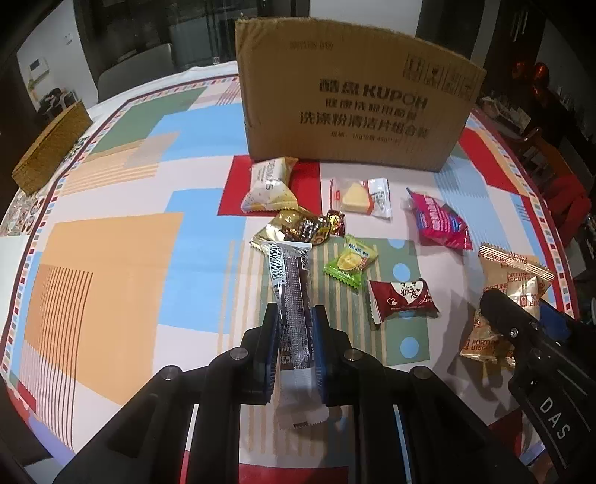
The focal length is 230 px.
<question>How much is the distance from the tablecloth at (112, 261) to the cardboard box at (354, 101)?
1. 10.9 inches
2. 6.2 inches
3. 2.0 inches
4. 3.5 inches</question>
<answer>1</answer>
<question>Tell me the distance from the viewpoint to the tablecloth at (112, 261).
1. 7.0 inches
2. 1.8 inches
3. 3.5 inches
4. 13.7 inches</question>
<answer>1</answer>
<question>what is distance of the spot at pixel (283, 118) to the camera
1. 7.3 inches
2. 3.9 inches</question>
<answer>1</answer>
